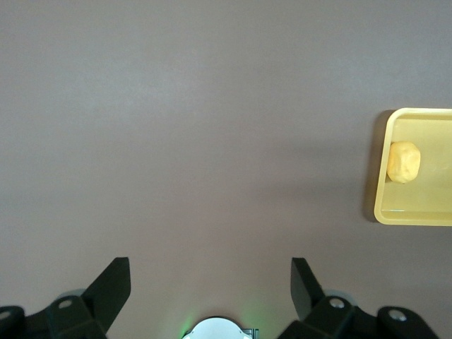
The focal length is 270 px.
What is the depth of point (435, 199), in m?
0.634
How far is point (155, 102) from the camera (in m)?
0.605
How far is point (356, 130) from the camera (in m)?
0.605
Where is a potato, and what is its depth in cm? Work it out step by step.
Pixel: (404, 162)
Edges: (401, 182), (406, 141)
Apparent size = sqrt((406 - 401)**2 + (182 - 141)**2) = 41 px
Real size ~ 8.7 cm
Distance from the camera = focal length * real size / apparent size = 270 * 8.7 / 41 = 57.3 cm
